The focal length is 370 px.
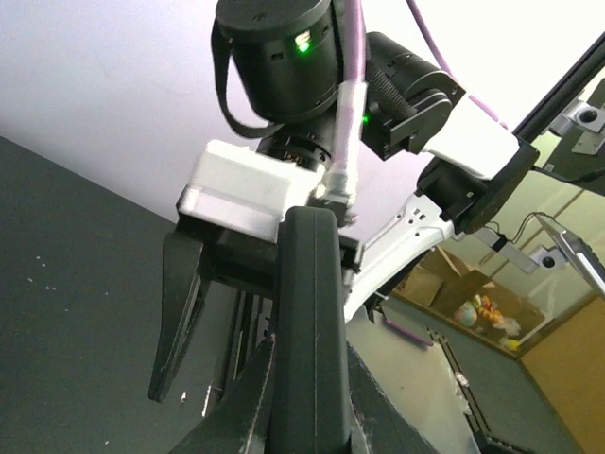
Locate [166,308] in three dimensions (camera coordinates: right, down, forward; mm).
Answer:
(-65, 38, 176)

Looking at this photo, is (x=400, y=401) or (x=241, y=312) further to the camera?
(x=400, y=401)

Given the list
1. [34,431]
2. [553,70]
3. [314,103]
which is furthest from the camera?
[553,70]

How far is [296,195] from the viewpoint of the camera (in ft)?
0.439

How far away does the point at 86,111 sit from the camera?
665 millimetres

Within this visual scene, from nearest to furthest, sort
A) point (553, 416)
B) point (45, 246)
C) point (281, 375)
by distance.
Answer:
point (281, 375)
point (45, 246)
point (553, 416)

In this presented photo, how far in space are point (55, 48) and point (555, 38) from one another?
849mm

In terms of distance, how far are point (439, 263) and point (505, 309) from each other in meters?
0.907

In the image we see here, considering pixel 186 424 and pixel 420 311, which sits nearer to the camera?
pixel 186 424

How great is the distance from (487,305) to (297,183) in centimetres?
360.0

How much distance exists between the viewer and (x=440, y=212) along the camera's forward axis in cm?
45.8

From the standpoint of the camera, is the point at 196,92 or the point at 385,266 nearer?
the point at 385,266

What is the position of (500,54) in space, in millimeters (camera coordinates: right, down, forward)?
(342, -304, 637)

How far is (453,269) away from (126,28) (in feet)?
9.528

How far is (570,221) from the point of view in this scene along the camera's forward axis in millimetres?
2828

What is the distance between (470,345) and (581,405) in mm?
886

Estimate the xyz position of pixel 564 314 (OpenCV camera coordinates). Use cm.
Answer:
(234.3, 76.5, 328.6)

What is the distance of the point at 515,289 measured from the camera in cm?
319.2

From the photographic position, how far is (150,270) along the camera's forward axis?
57.2 centimetres

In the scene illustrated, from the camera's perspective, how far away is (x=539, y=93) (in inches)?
26.52

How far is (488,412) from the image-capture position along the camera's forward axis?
7.801 ft

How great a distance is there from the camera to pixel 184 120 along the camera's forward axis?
68.1 cm

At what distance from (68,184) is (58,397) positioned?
0.378 metres
